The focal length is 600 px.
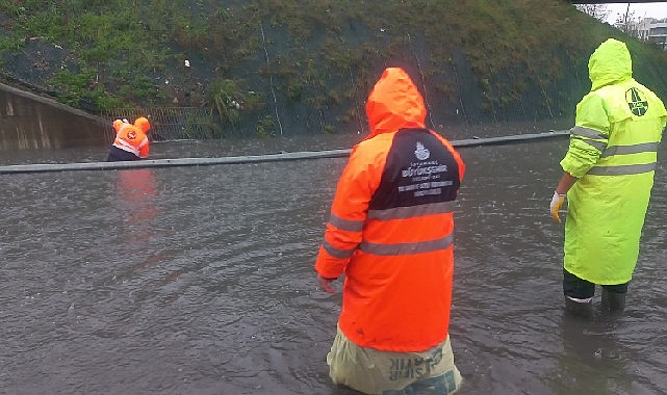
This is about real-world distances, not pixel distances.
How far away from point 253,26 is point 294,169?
12.0 meters

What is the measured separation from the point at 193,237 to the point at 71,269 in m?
1.41

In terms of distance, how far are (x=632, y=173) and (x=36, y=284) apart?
4.71 meters

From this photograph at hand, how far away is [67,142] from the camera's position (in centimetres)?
1591

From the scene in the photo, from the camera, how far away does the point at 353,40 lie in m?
23.3

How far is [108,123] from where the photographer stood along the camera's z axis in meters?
16.6

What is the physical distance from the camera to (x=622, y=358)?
12.4 ft

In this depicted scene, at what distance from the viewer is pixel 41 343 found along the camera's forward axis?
3994 millimetres

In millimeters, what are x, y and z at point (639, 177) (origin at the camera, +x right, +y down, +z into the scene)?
(2026, -134, 3990)

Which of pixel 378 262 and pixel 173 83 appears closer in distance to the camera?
pixel 378 262

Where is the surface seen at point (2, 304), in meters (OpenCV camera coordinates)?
(-2.56, 0.82, 4.66)

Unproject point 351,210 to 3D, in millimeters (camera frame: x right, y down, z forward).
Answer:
(77, 57, 2619)

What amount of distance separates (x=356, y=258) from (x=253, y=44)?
19.4 metres

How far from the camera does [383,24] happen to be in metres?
24.3

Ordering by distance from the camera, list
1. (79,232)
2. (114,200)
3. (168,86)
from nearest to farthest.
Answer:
(79,232) → (114,200) → (168,86)

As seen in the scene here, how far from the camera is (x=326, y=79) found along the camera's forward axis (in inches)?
848

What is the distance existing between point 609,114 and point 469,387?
1961 millimetres

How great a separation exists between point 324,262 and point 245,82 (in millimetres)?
18129

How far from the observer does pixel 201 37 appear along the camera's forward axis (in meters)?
20.3

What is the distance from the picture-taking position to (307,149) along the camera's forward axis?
16.2 m

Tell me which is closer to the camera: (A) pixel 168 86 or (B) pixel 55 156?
(B) pixel 55 156

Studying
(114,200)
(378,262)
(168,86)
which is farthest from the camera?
(168,86)

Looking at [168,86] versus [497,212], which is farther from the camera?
[168,86]
